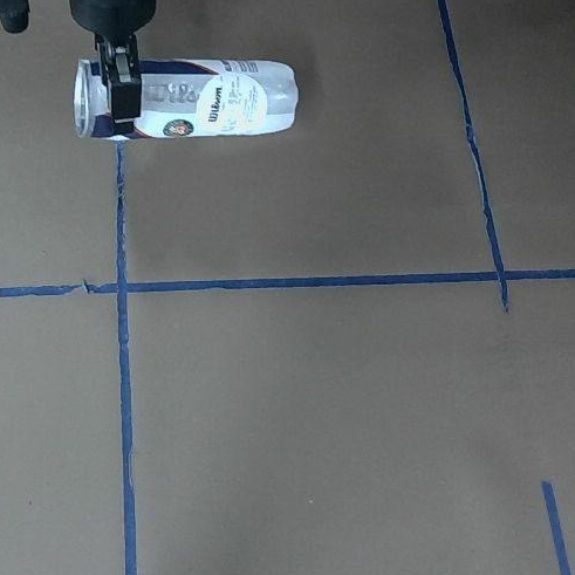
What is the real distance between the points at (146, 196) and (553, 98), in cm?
49.7
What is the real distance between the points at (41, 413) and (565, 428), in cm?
51.2
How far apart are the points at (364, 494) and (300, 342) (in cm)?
15.3
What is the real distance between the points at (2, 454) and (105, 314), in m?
0.165
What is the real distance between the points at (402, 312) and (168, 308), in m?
0.243
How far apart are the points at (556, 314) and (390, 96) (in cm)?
29.9
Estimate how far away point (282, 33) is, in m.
0.972
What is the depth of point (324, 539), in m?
0.748
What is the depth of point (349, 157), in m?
0.909
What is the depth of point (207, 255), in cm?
85.1
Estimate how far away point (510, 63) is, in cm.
97.0
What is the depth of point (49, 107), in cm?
91.7
